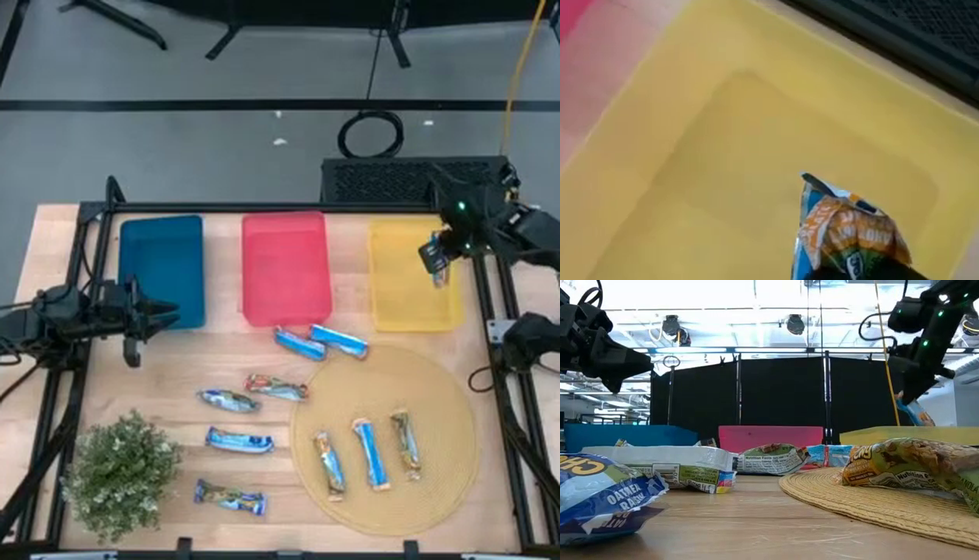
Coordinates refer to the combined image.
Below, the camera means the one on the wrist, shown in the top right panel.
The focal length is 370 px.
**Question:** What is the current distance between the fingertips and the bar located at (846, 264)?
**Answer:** Roughly 21 mm.

